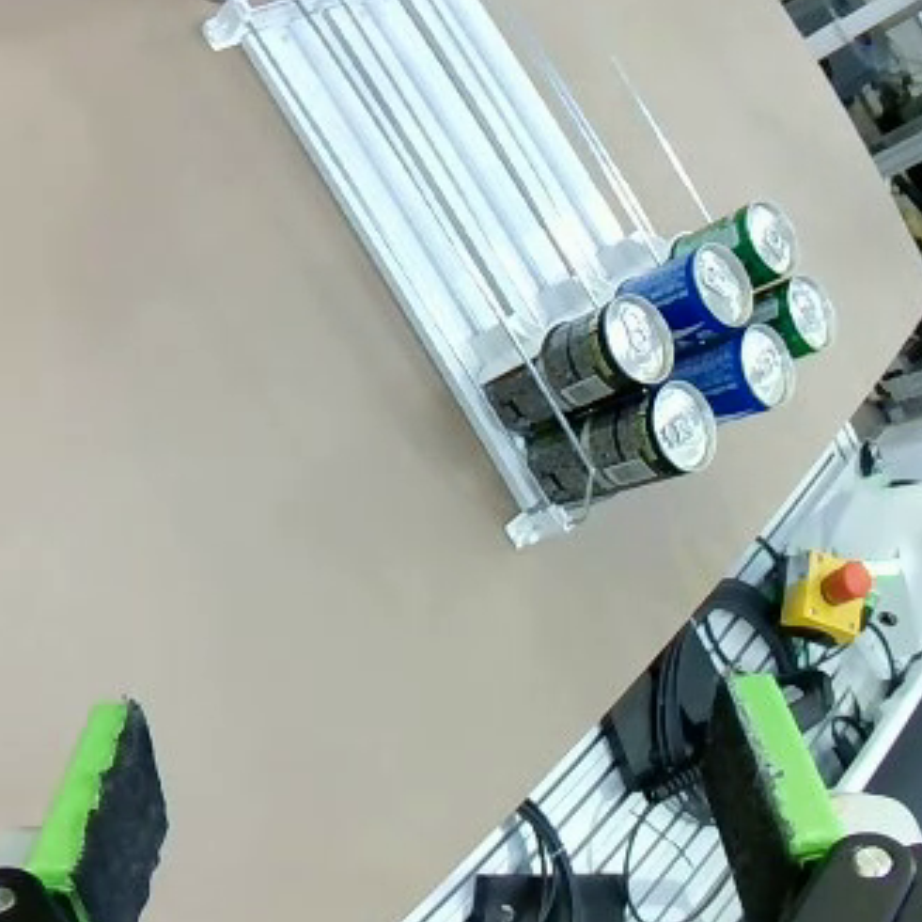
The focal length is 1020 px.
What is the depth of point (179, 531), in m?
0.518
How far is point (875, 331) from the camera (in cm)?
92.6
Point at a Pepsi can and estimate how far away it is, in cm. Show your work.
Location: (700, 286)
Edge pixels: (671, 258), (712, 338)
Apparent size = √((712 - 671)² + (338 - 258)²) = 90 px
Actual size ≈ 5.3 cm
Distance from the camera = focal length × actual size / apparent size = 1020 × 5.3 / 90 = 60.1 cm
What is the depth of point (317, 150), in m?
0.613
